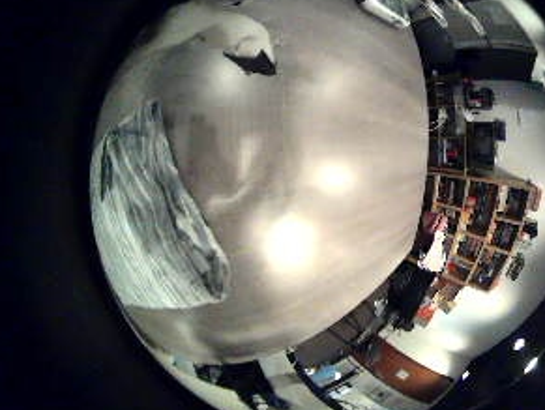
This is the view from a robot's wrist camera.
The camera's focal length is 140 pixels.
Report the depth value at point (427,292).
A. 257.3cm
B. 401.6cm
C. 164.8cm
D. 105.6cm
D
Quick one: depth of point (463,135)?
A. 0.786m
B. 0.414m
B
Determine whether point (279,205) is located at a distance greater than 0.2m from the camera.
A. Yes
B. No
B
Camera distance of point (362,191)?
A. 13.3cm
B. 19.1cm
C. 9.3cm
B
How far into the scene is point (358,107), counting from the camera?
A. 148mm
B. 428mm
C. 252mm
A
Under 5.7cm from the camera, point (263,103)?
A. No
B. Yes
A
